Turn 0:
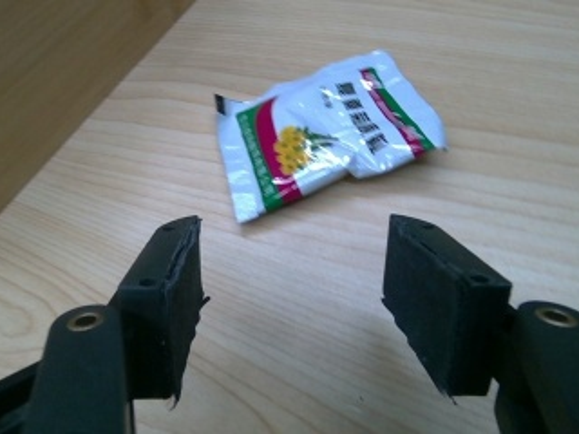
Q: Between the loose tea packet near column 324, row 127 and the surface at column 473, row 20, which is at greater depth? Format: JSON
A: {"answer": "surface at column 473, row 20"}
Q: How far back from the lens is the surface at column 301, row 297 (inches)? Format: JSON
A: {"answer_in": 4.9}
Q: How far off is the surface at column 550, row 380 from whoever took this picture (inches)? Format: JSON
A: {"answer_in": 2.1}
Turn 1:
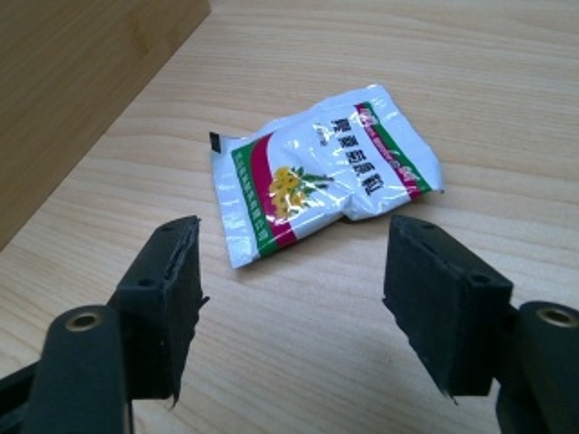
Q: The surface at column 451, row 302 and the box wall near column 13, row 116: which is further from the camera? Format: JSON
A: {"answer": "box wall near column 13, row 116"}
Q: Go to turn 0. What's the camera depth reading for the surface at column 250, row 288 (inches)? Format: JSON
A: {"answer_in": 5.0}
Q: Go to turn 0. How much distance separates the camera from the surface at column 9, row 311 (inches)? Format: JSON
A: {"answer_in": 5.1}
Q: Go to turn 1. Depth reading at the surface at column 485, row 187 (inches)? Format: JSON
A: {"answer_in": 5.9}
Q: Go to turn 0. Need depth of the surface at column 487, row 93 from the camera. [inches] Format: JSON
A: {"answer_in": 6.7}
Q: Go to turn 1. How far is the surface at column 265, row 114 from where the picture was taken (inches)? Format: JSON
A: {"answer_in": 7.4}
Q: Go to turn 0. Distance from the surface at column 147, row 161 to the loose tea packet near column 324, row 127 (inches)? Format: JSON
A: {"answer_in": 3.0}
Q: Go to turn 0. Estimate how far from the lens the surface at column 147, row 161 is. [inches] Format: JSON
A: {"answer_in": 6.5}
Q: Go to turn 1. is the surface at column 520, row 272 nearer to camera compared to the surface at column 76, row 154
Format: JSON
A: {"answer": true}
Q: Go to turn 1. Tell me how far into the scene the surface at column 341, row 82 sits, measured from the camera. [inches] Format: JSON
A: {"answer_in": 7.7}
